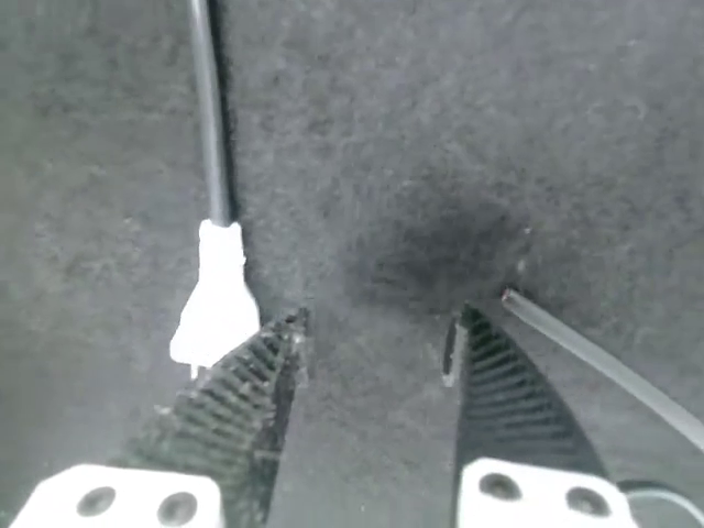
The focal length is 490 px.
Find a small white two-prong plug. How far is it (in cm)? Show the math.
Pixel: (215, 309)
Endpoints: (190, 294), (258, 311)
Size in pixels = √((258 − 190)² + (311 − 294)²) = 70 px
Actual size ≈ 1.8 cm
Distance = focal length × actual size / size in pixels = 490 × 1.8 / 70 = 12.6 cm
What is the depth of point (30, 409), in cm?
16.4
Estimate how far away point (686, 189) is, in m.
0.105
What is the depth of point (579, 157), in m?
0.102
